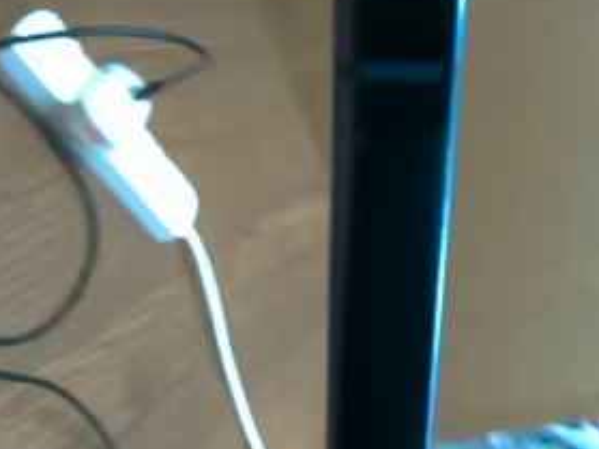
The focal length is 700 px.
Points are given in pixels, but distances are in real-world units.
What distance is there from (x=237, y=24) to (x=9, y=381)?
22.43 inches

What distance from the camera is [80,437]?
1.604ft

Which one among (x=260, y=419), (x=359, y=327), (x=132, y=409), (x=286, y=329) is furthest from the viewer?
(x=286, y=329)

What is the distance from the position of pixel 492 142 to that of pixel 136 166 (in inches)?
20.50

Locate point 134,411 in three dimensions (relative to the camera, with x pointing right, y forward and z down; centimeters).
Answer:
(-12.8, 54.1, 14.6)

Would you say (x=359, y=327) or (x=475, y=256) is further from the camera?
(x=475, y=256)

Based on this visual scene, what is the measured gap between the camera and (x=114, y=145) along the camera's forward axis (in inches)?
21.11

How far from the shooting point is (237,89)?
2.768 feet

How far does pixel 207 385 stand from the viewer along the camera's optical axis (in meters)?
0.632

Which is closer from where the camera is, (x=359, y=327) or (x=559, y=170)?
(x=359, y=327)

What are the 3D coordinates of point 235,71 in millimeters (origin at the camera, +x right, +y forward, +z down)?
(-74, 850, -178)

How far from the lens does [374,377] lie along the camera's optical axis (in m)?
0.061

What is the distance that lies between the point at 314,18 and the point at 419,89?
3.120ft

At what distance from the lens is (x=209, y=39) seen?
0.813 m

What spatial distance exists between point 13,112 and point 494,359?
74.6cm

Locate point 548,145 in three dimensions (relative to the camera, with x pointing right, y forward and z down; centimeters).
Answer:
(32.5, 90.4, -10.3)

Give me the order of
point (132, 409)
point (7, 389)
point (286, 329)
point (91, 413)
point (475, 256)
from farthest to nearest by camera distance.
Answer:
point (475, 256) → point (286, 329) → point (132, 409) → point (91, 413) → point (7, 389)

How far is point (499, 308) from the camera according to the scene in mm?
983

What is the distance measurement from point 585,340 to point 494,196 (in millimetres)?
243

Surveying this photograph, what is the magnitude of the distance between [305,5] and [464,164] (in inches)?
11.90

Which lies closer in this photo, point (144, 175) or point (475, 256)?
point (144, 175)

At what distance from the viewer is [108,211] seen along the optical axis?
583 millimetres

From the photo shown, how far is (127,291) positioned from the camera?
576 millimetres
